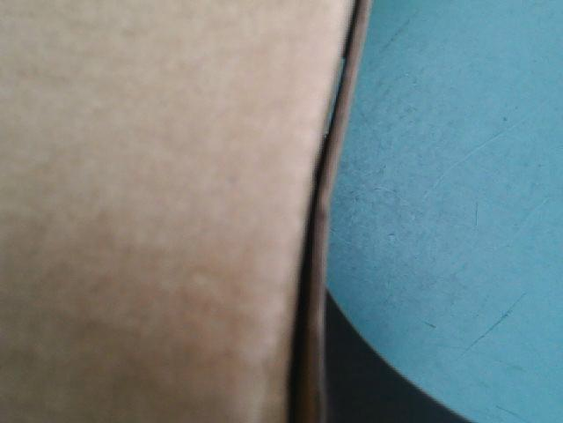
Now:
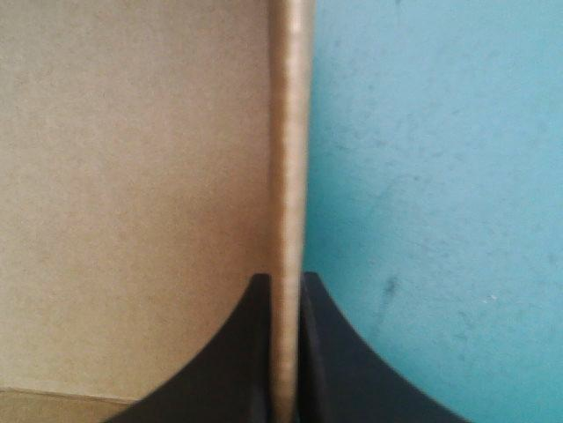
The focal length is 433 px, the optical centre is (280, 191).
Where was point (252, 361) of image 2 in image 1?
on the gripper
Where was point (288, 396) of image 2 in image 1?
moved
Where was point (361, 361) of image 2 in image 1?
on the gripper
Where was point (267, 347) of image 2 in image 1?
on the gripper
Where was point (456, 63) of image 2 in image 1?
out of view
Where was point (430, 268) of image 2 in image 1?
out of view
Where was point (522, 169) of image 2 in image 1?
out of view
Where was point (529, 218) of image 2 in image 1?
out of view
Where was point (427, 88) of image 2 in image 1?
out of view
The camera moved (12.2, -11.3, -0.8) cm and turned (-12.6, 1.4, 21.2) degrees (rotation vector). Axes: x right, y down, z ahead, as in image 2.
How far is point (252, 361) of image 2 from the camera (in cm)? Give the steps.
Match in image 1: it moves with the camera, so can't triangulate
Depth by eye ≈ 7.7 cm
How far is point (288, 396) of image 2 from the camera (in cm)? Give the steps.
Match in image 1: it moved, so can't triangulate
Depth by eye ≈ 9.3 cm
